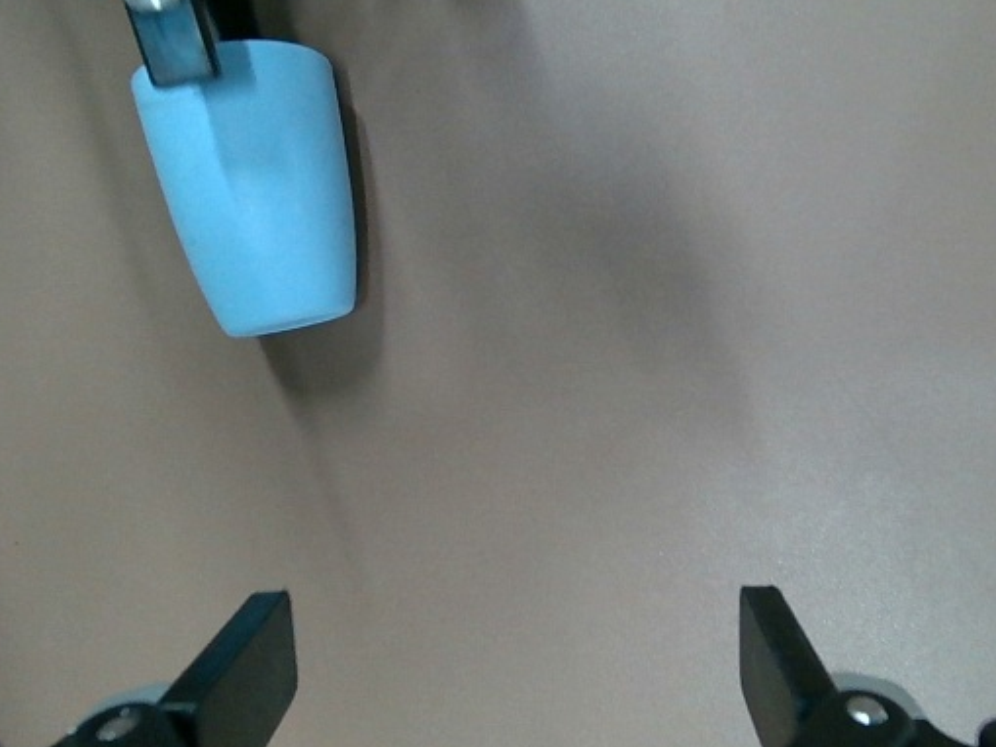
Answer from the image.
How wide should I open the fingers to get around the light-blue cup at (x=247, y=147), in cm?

I'd estimate 6.9 centimeters.

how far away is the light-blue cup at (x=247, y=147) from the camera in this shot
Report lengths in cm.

Roughly 28.4 centimeters from the viewpoint.

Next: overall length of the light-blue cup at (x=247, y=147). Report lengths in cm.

10.9 centimeters, roughly.

